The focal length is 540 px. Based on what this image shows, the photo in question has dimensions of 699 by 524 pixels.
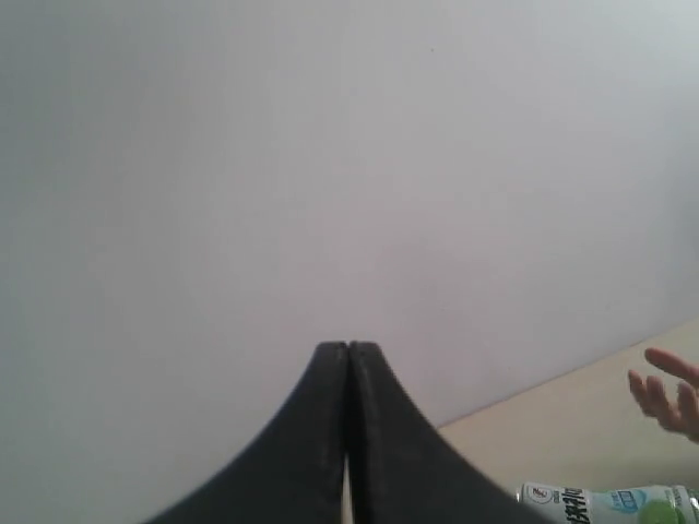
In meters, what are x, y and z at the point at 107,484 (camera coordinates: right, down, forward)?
(-0.273, 0.280, 0.618)

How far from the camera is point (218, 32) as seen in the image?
0.63 meters

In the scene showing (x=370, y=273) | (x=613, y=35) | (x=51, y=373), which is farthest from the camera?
(x=613, y=35)

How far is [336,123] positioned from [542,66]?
0.33 meters

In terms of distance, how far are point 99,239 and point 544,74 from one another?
2.092ft

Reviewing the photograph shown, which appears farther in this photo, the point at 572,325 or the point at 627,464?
the point at 572,325

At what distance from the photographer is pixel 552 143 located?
0.80 metres

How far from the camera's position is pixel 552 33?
786 millimetres

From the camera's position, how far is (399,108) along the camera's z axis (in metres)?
0.71

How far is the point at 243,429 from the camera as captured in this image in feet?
2.19

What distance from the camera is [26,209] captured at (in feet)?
1.87

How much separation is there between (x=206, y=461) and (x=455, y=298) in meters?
0.39

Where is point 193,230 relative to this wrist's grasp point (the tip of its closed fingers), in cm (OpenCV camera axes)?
(-18.1, -4.0, 51.0)

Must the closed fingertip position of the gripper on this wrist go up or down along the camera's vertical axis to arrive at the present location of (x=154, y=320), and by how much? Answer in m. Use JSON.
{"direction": "down", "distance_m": 0.063}

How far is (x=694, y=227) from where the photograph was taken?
908 mm

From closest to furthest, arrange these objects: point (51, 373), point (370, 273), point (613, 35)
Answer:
point (51, 373) < point (370, 273) < point (613, 35)

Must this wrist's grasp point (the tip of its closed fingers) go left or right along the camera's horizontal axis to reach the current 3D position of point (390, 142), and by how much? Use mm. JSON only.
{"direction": "right", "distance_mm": 55}

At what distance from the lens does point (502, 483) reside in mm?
632

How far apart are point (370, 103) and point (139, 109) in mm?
281

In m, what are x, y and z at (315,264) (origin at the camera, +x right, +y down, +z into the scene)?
(-0.041, 0.034, 0.683)

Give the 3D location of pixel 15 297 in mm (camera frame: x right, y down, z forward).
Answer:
(-347, 62, 569)

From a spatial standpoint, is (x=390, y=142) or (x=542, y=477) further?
(x=390, y=142)

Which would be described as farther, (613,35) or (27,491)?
(613,35)

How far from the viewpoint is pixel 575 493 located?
1.609ft

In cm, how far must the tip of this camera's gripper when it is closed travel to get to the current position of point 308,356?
58.3

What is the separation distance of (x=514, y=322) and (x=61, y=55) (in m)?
0.67

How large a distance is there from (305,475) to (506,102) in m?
0.77
